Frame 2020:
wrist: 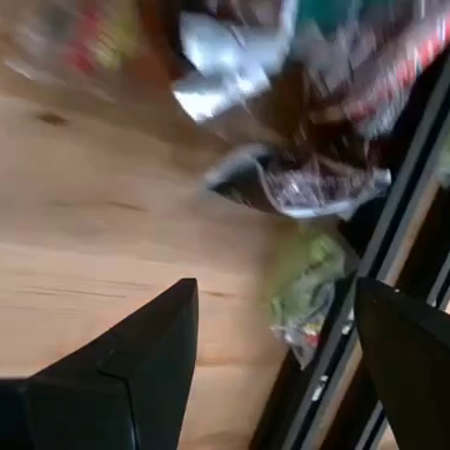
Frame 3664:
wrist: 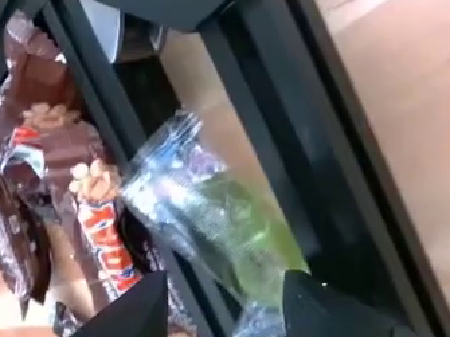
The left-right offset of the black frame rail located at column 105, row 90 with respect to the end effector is 4 cm to the left.
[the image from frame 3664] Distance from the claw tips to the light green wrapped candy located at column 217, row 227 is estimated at 2 cm.
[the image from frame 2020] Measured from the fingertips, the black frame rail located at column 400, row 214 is 9 cm away.
